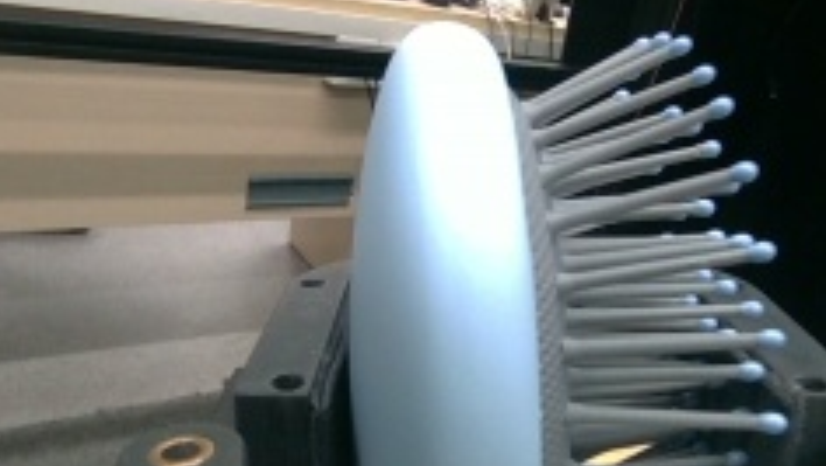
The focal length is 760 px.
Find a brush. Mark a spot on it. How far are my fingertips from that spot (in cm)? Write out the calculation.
Where the fingertips would meet: pixel (499, 331), depth ≈ 11.4 cm
Brush: pixel (481, 296), depth ≈ 7.0 cm
Forward = object depth - fingertip depth = 7.0 - 11.4 = -4.4 cm
Right of the fingertips ≈ -0.5 cm
Down from the fingertips ≈ -0.6 cm
Straight-line distance = √(forward² + right² + down²) = √((-4.4)² + (-0.5)² + (-0.6)²) = 4.5 cm
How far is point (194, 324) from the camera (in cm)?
164.9
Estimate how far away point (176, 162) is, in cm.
129.2
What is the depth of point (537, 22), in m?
1.52
